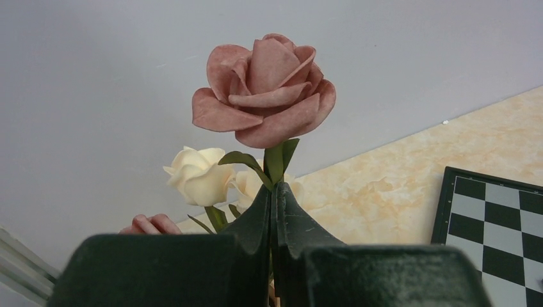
> the depth at point 444,196?
0.371 m
> Point 41,137 vs point 413,212: is the first one farther from the camera? Answer yes or no.
No
> what depth is point 258,120 at
0.101 m
> Which is more close to camera, point 363,70 or point 273,180?
Point 273,180
> How far is point 59,21 from where the picture was taken?
0.251 m
